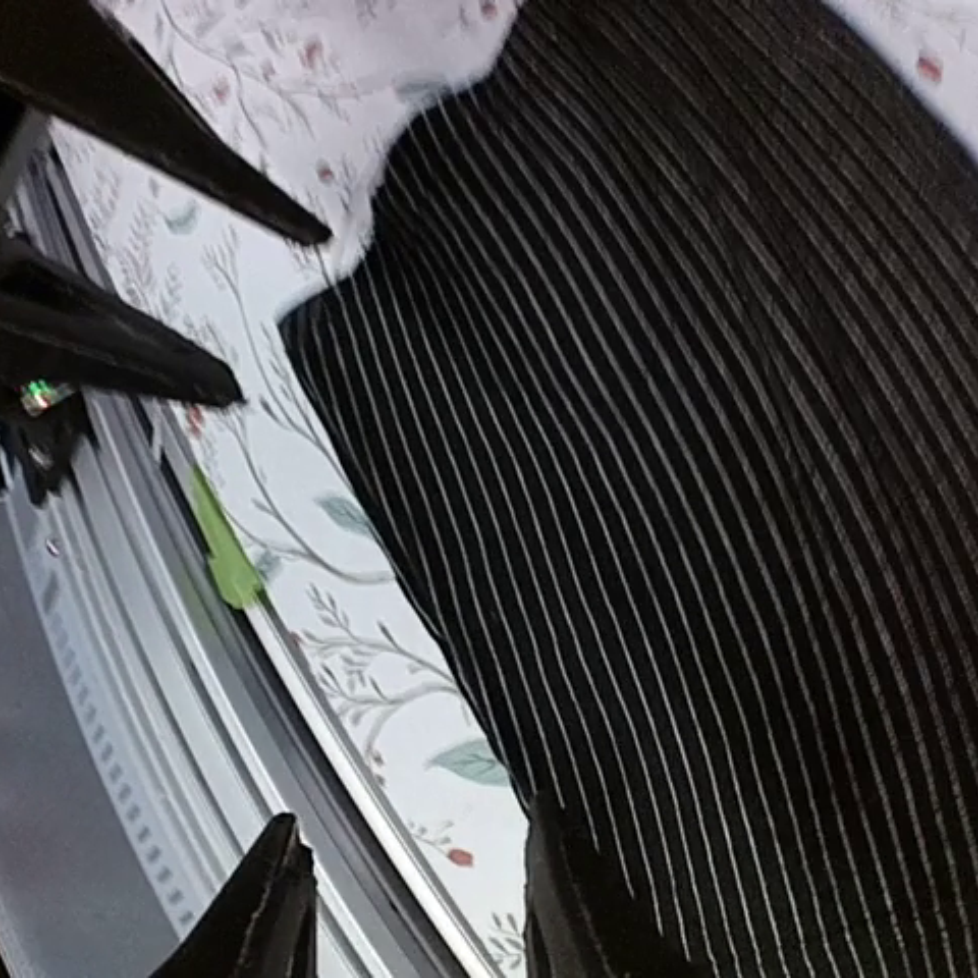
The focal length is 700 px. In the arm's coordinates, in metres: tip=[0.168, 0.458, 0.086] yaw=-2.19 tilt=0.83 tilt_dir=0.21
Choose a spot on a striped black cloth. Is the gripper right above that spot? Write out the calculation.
Striped black cloth: at (679, 375)
Spot straight below the gripper: (418, 840)
Gap right in the image ≈ 0.020 m
Gap up in the image ≈ 0.078 m
Image right, in the arm's axes = (cos(yaw), sin(yaw)) = (cos(-2.19), sin(-2.19)) = (-0.580, -0.814)
Image up, in the arm's axes = (-sin(yaw), cos(yaw)) = (0.814, -0.580)
Move = gap right * image right + gap up * image up = 0.020 * (-0.580, -0.814) + 0.078 * (0.814, -0.580) = (0.052, -0.062) m
New position = tip + move = (0.168, 0.458) + (0.052, -0.062) = (0.220, 0.396) m
Length of the move = sqrt(0.052^2 + (-0.062)^2) = 0.081 m
Lined up (within 0.02 m)? 0.081 >= 0.02, so no
